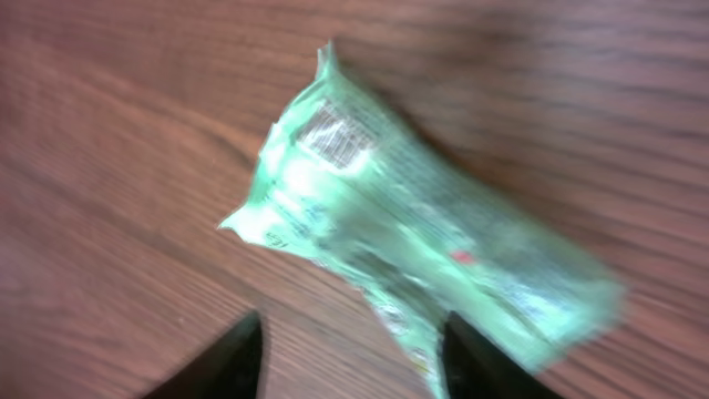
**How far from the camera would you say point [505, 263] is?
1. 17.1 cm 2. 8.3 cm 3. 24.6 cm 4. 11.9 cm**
4. 11.9 cm

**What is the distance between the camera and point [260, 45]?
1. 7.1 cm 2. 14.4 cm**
2. 14.4 cm

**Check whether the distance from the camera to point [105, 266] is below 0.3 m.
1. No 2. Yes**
2. Yes

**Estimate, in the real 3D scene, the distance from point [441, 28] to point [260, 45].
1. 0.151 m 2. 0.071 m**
2. 0.071 m

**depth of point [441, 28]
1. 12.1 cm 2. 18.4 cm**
1. 12.1 cm

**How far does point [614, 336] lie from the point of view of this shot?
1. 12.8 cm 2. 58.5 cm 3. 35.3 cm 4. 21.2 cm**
1. 12.8 cm

